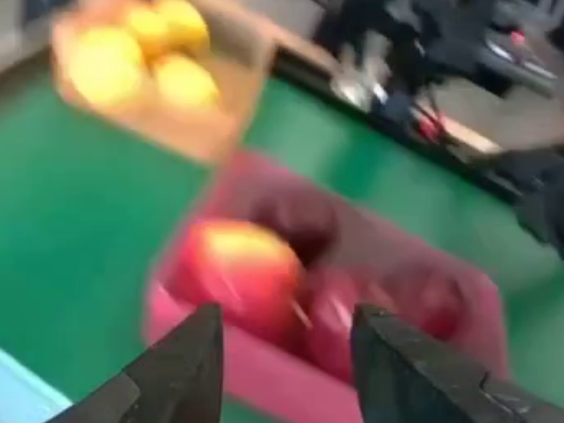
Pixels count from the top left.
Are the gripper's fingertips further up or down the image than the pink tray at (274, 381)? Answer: Up
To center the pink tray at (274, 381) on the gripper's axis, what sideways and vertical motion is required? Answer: 10 mm right, 139 mm down
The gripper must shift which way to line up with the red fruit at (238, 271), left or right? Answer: Left
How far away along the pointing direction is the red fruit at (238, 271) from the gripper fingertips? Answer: Roughly 219 mm
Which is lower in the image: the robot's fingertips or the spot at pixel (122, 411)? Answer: The spot at pixel (122, 411)
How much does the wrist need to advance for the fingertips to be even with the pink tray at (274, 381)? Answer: Roughly 177 mm
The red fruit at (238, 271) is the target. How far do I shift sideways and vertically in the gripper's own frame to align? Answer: 12 mm left, 85 mm down
